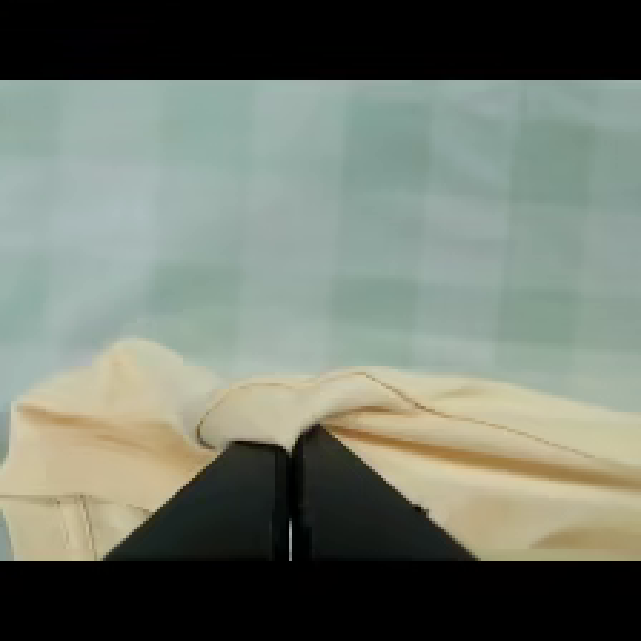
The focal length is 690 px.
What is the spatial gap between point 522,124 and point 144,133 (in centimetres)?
16.8

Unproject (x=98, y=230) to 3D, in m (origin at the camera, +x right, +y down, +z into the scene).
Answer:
(-0.083, -0.042, 0.285)

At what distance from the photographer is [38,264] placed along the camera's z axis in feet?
0.924

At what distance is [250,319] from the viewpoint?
29.5 centimetres

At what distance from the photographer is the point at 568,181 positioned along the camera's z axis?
0.308 metres

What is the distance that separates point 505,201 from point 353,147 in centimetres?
7.1

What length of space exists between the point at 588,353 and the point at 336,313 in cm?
11.8

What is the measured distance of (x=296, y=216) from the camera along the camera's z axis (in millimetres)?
301

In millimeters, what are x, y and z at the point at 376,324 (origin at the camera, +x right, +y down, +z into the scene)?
(34, -3, 301)

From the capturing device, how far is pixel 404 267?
0.989ft

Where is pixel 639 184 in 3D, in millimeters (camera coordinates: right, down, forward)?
(158, -68, 319)

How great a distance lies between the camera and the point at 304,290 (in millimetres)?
297

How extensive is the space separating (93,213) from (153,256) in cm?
3.0

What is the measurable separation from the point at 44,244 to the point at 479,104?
0.199 m

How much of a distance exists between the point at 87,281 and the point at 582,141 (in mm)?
229

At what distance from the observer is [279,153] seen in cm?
29.9

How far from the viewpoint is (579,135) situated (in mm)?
316

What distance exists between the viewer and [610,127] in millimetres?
318
